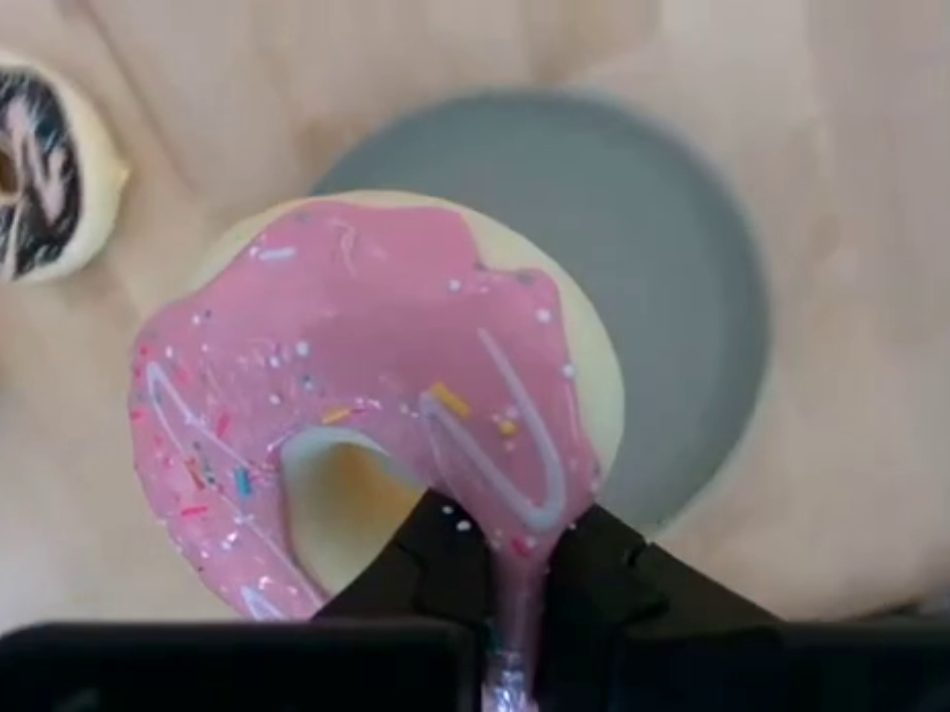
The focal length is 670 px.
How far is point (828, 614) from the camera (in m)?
0.327
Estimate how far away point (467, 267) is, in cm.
8.7
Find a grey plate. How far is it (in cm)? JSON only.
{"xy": [539, 156], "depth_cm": 25.3}
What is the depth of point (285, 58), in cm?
24.7
